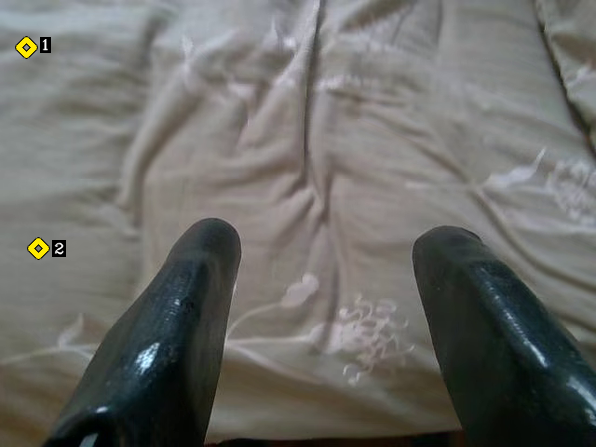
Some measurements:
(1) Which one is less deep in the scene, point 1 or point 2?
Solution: Point 2
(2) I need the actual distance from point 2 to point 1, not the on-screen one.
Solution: Roughly 16.3 centimeters
